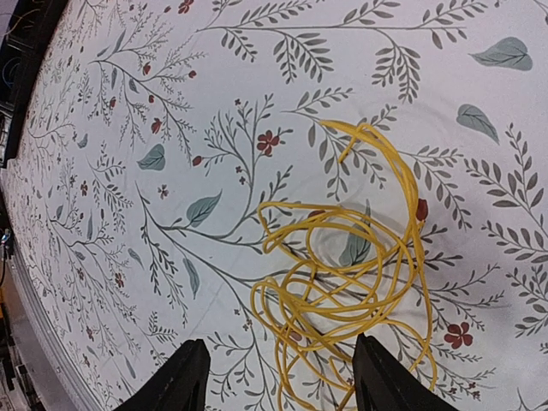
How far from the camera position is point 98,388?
0.281m

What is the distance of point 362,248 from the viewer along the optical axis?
132mm

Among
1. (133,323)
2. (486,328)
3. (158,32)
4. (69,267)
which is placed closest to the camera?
(486,328)

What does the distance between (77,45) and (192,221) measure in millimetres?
320

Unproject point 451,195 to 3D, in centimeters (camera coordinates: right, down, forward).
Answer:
(7.7, -0.3, 11.2)

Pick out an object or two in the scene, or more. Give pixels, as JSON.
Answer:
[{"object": "bin", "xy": [17, 51]}]

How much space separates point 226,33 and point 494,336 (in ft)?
0.750

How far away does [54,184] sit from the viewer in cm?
30.2

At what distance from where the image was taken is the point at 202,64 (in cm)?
17.6

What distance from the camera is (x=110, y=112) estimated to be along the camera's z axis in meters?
0.230

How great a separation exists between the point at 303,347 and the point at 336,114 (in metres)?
0.120

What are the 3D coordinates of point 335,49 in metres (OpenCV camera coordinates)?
(0.031, -0.080, 0.134)

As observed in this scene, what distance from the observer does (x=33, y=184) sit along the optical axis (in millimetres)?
354

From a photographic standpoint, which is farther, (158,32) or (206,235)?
(158,32)

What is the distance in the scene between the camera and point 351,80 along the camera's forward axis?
0.132 m

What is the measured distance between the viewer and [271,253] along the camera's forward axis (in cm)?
15.4

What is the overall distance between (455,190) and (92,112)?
310 mm

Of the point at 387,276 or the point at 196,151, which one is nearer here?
the point at 387,276
